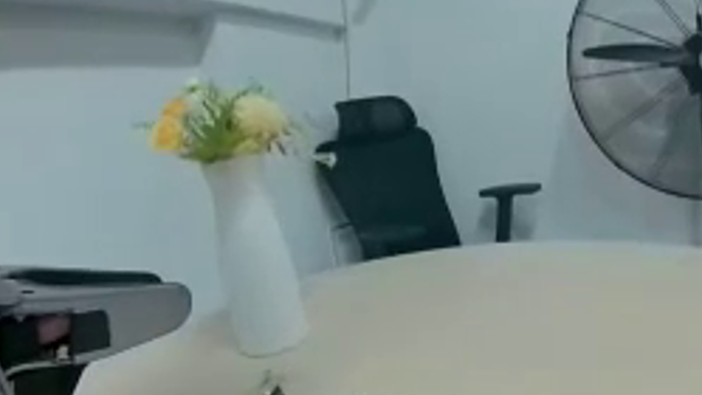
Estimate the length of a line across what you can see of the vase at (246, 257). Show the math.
Physical size ~ 8.7 cm
Edge pixels: (220, 263), (289, 248)
Size in the image = sqrt((289 - 220)**2 + (263 - 248)**2) = 71 px
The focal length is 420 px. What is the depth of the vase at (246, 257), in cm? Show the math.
Depth = focal length * physical size / size in the image = 420 * 8.7 / 71 = 51.5 cm
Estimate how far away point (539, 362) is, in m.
0.384
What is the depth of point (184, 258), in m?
1.201
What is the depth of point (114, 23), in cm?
104.8
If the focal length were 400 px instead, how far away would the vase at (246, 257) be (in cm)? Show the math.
Depth = focal length * physical size / size in the image = 400 * 8.7 / 71 = 49.0 cm
